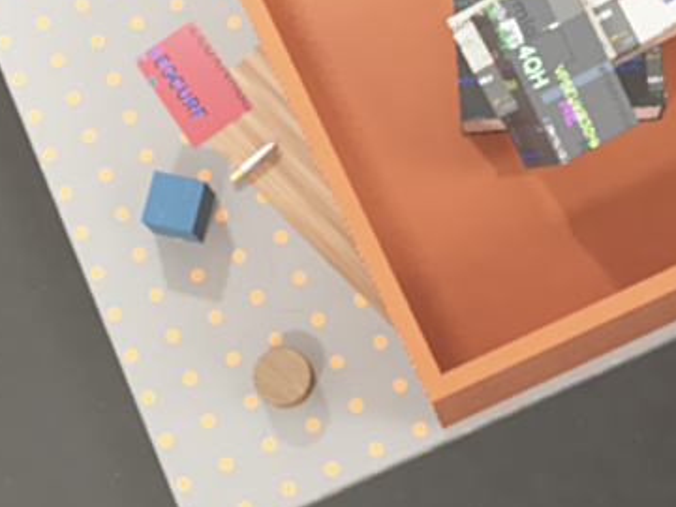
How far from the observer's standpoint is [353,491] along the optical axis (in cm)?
161.4

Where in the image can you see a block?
(179, 207)

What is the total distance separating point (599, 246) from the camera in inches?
37.53

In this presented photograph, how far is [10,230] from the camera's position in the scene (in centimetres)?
173.5

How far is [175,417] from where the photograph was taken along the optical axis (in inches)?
37.95

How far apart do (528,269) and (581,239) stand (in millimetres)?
42

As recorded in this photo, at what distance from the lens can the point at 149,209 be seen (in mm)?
960

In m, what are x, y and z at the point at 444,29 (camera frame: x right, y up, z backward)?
(0.078, 0.164, -1.001)

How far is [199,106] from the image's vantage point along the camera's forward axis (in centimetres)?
101.2

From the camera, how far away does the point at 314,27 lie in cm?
101.3

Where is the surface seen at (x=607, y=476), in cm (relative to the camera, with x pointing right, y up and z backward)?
(31.3, -25.9, -158.5)

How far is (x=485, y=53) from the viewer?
0.888 m
